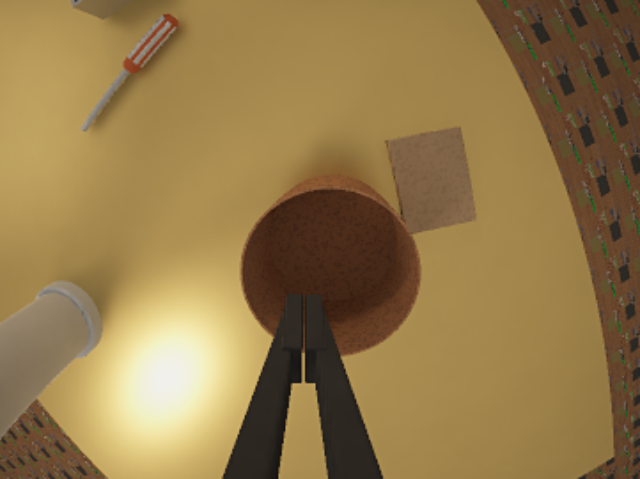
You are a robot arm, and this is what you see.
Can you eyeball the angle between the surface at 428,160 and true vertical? 90 deg
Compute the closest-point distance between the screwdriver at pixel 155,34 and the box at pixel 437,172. 8.0 inches
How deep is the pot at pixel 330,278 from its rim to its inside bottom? 3.6 inches
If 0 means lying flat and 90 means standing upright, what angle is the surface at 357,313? 89 deg
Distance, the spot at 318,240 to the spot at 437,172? 4.6 inches
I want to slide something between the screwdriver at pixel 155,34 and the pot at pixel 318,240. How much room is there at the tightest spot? 6.8 inches
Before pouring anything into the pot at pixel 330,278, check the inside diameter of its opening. 4.5 inches
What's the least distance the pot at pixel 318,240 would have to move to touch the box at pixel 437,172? 0.2 inches
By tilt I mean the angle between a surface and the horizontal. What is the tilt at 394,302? 89 deg
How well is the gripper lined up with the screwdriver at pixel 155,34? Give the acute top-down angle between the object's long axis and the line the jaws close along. 44 deg
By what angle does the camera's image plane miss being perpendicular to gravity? 15 deg
